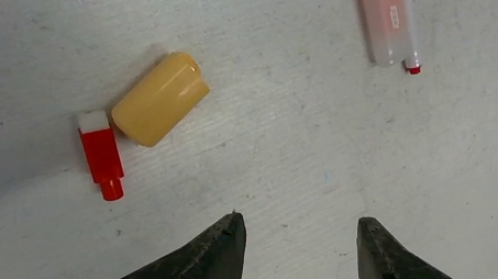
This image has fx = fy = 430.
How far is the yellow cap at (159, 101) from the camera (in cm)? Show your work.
Actual span ≈ 4.3 cm
Edges: (126, 135), (196, 65)
Apparent span = √((196 - 126)² + (135 - 65)²) = 99 px
Distance from the camera = focal length · actual span / apparent span = 430 · 4.3 / 99 = 18.7 cm
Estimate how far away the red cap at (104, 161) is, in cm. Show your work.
Actual span ≈ 4.0 cm
Edges: (90, 112), (115, 199)
Apparent span = √((115 - 90)² + (199 - 112)²) = 91 px
Distance from the camera = focal length · actual span / apparent span = 430 · 4.0 / 91 = 18.9 cm
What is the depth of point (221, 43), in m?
0.208
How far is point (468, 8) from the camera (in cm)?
28.5
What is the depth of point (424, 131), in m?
0.302
